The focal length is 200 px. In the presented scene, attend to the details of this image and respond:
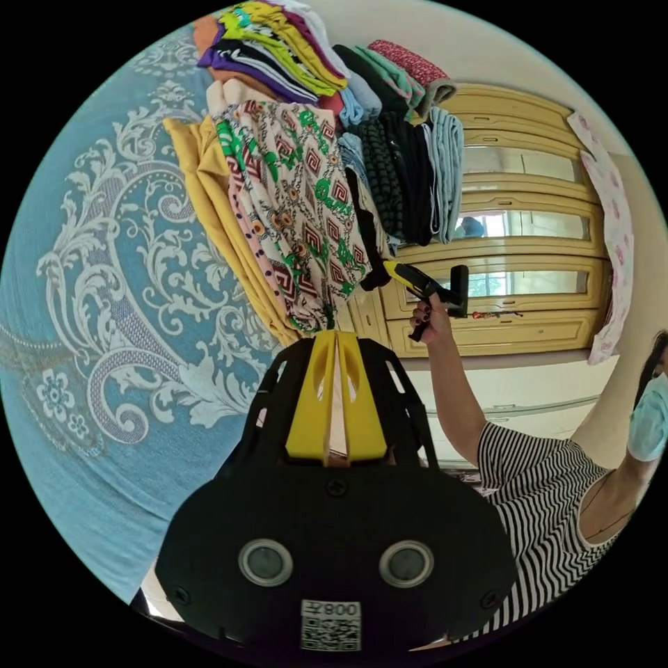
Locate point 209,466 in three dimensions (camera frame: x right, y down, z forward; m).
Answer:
(-0.135, 0.137, 0.157)

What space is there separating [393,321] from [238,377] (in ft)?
4.23

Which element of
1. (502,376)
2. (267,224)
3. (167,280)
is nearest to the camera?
(167,280)

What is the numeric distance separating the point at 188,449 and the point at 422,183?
0.73 m

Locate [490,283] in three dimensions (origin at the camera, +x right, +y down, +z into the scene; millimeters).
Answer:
(1001, -357, 999)

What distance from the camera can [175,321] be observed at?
0.15 metres

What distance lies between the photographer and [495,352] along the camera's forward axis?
121.9cm

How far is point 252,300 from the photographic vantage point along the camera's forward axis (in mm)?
230

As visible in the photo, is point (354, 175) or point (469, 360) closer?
point (354, 175)

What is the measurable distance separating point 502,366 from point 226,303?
176.6cm

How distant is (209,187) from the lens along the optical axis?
149mm

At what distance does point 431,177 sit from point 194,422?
72.1 cm

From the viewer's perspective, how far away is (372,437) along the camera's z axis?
0.07 meters

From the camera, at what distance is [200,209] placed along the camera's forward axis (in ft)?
0.52

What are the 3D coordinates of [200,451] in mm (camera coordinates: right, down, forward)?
(-139, 116, 153)

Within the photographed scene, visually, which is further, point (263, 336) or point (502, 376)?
point (502, 376)

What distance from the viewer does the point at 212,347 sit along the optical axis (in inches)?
7.34

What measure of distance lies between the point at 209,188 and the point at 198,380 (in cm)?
20.9

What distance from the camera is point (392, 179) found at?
42.6cm

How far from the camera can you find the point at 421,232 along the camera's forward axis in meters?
0.50

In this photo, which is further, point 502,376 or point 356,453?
point 502,376

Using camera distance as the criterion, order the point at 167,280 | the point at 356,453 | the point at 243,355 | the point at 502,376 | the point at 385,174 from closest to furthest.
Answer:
the point at 356,453, the point at 167,280, the point at 243,355, the point at 385,174, the point at 502,376

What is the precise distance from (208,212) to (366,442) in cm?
25.6
